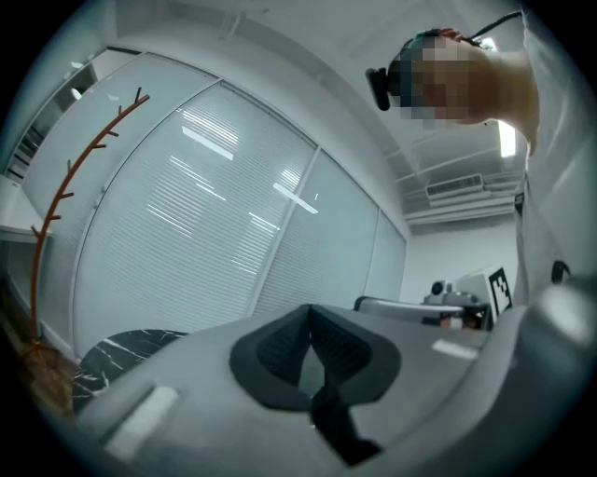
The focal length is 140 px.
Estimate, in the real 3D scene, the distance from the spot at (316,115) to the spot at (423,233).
approximately 9.3 ft
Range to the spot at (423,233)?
approximately 7.7 ft
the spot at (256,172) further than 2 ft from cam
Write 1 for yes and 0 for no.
1
